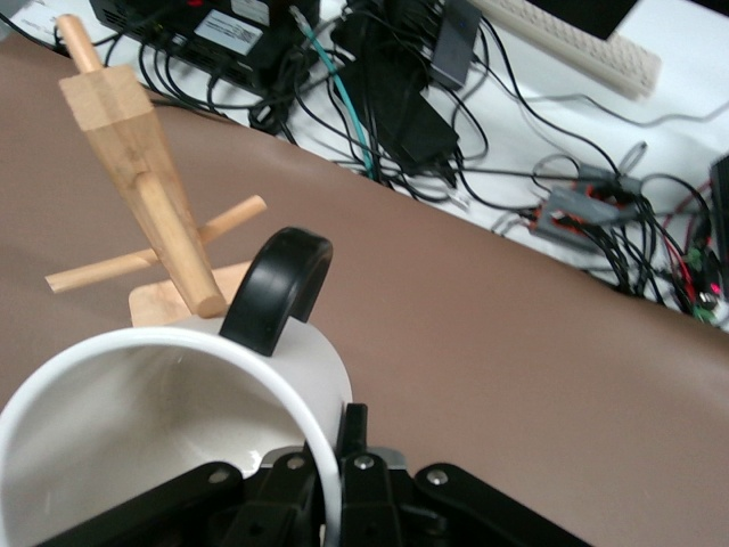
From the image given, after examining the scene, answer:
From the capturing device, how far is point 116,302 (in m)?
0.462

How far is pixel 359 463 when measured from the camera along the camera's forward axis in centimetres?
11.8

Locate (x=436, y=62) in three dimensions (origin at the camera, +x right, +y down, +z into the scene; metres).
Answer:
(0.099, -0.312, 0.634)

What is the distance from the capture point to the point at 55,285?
0.234 metres

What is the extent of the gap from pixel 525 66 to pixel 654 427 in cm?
56.7

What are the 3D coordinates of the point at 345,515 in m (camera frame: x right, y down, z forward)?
(-0.005, 0.049, 0.090)

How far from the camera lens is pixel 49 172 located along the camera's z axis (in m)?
0.504

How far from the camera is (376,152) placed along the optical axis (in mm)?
564

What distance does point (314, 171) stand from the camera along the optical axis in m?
0.560

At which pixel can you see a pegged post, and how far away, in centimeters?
(148, 187), 17.3 centimeters

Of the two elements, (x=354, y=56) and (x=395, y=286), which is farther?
(x=354, y=56)

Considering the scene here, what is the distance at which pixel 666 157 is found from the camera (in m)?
0.695

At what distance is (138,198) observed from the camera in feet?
0.572

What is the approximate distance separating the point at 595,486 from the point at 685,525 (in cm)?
10.6

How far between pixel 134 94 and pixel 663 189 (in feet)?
2.439

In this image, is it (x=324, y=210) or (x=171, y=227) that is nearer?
(x=171, y=227)

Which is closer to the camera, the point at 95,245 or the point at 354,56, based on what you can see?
the point at 95,245

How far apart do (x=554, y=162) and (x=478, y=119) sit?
128 mm
